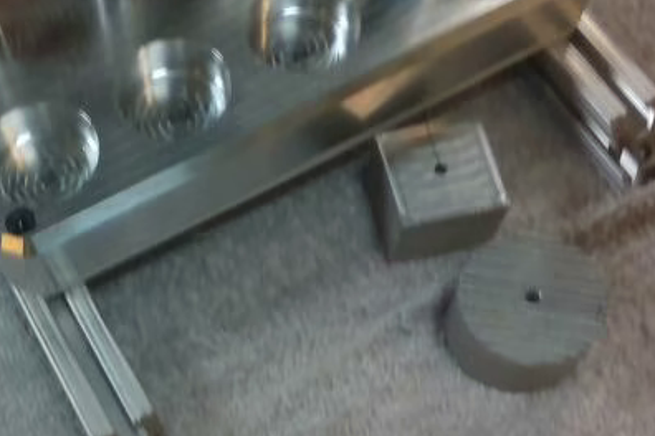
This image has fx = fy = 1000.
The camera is 34.8 cm above the work surface.
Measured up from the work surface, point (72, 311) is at 2.2 cm.
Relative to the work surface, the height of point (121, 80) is 5.7 cm.
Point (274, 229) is 0.0 cm above the work surface.
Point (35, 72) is 5.7 cm above the work surface.
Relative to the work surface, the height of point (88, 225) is 5.2 cm.
